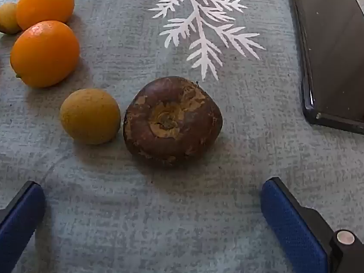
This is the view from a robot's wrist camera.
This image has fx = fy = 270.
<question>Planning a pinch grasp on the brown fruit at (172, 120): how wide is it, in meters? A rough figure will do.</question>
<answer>~0.04 meters</answer>
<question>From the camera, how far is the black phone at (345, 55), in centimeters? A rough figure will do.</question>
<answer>~14 centimeters</answer>
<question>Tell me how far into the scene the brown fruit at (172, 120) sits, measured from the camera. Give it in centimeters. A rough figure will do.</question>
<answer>~11 centimeters</answer>
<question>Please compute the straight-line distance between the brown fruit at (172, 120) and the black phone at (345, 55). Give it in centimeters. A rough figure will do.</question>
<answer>~13 centimeters</answer>
